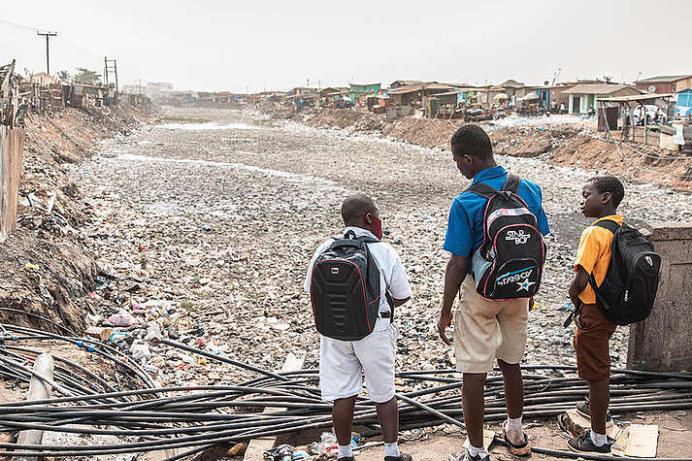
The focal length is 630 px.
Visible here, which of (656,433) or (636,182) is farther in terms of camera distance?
(636,182)

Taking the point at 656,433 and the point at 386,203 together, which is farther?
the point at 386,203

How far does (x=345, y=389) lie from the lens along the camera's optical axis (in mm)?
3111

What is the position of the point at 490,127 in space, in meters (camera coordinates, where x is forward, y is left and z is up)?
(31.21, -7.17, 5.13)

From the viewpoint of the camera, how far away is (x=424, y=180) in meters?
18.6

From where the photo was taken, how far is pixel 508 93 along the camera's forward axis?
46.2 m

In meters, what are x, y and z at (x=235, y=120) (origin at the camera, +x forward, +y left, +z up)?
(55.16, 9.91, 9.82)

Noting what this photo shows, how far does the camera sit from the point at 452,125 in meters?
31.9

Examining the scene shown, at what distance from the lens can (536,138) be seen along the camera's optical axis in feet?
86.9

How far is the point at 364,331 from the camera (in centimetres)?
290

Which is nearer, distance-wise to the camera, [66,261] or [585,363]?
[585,363]

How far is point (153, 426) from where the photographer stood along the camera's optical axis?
12.8 feet

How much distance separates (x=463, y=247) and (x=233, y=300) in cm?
529

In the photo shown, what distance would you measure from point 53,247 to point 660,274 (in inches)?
288

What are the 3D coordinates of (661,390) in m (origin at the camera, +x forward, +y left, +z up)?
(3.98, -1.92, -0.97)

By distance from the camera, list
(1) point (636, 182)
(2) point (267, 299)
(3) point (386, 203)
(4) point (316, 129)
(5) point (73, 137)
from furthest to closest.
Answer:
(4) point (316, 129), (5) point (73, 137), (1) point (636, 182), (3) point (386, 203), (2) point (267, 299)

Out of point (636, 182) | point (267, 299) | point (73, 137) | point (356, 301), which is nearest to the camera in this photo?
point (356, 301)

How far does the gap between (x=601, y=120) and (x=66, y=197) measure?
76.0ft

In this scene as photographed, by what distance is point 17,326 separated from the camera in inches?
213

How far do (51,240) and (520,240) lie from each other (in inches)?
307

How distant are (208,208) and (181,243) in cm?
314

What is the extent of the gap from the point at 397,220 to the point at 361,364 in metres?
9.66

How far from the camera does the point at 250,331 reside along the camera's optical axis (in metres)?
6.85
